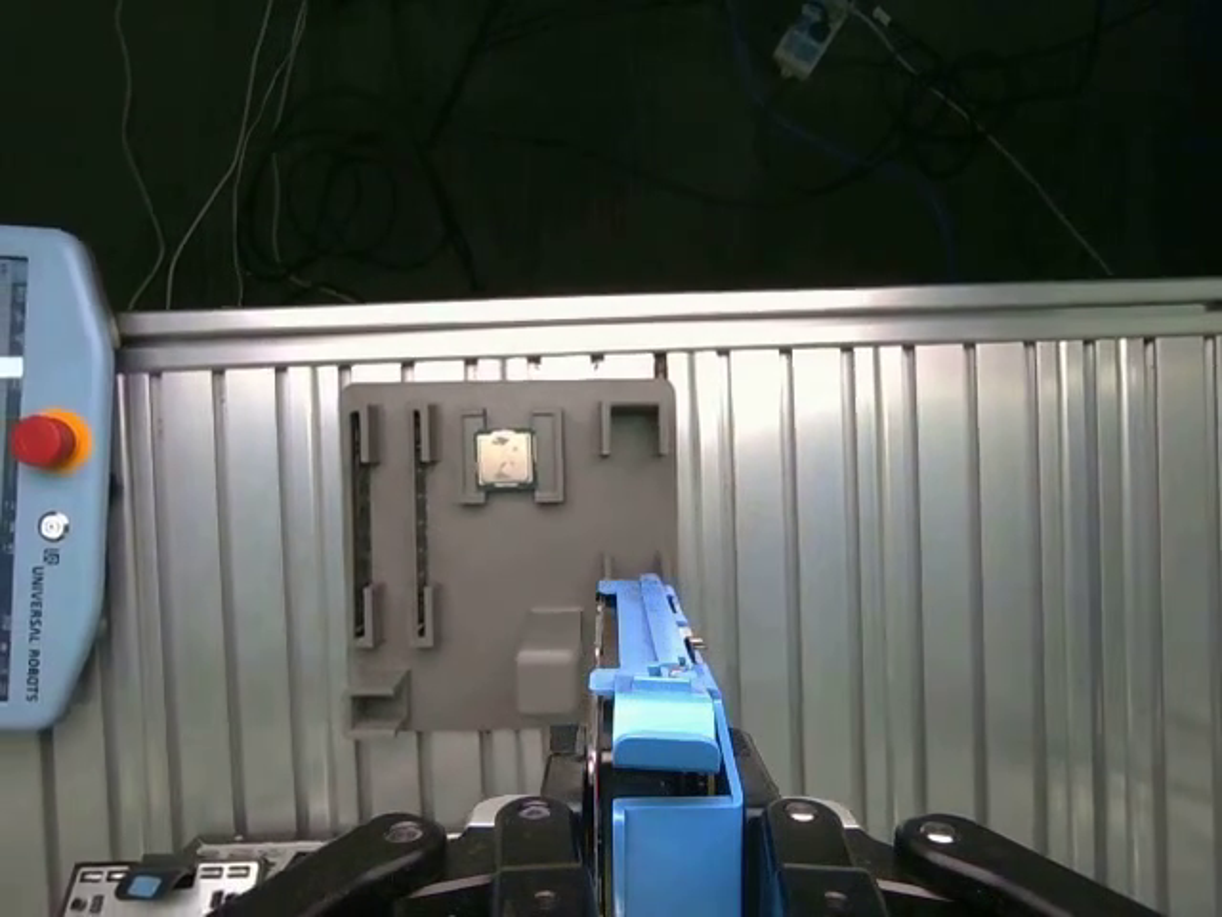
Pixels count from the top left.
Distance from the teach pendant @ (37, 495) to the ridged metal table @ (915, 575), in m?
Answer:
0.538
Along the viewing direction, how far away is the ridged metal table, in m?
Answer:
0.487
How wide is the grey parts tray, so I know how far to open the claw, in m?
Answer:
0.199
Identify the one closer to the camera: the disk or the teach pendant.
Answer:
disk
